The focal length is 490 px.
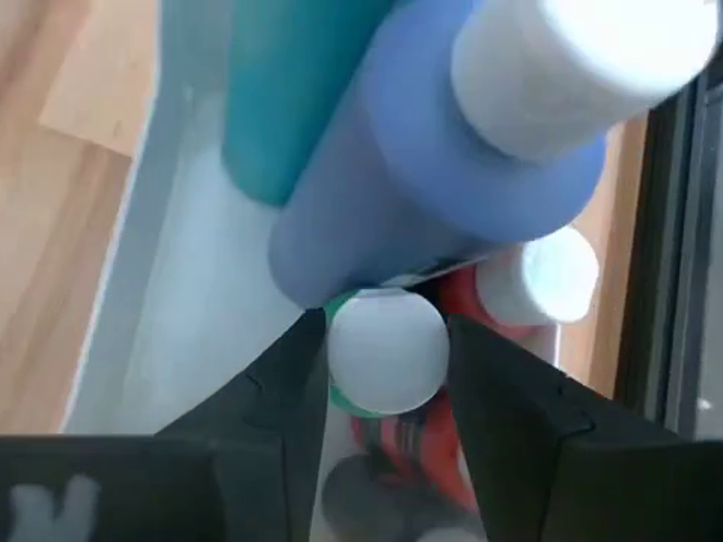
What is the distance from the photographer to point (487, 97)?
67 millimetres

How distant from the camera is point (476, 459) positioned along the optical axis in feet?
0.284

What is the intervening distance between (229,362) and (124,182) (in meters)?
0.086

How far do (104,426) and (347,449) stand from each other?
0.312ft

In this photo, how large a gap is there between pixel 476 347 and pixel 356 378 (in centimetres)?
2.6

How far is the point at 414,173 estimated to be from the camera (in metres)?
0.077

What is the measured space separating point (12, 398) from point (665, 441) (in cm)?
20.4

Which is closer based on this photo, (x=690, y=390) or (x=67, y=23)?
(x=67, y=23)

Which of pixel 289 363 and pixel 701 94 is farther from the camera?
pixel 701 94

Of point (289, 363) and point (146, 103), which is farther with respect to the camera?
point (146, 103)

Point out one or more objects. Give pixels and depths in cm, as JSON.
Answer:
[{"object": "green bottle", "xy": [384, 353], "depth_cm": 10.0}]

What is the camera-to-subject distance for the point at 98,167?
0.644 ft

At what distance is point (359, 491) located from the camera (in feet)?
0.608

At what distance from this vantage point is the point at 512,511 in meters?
0.073

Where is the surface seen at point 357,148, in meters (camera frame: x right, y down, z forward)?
(-0.001, -0.022, 0.087)

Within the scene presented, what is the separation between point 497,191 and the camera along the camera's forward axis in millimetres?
77

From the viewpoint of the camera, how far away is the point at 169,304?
19.4 centimetres

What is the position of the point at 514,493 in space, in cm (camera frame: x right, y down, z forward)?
(2.3, 3.3, 7.2)
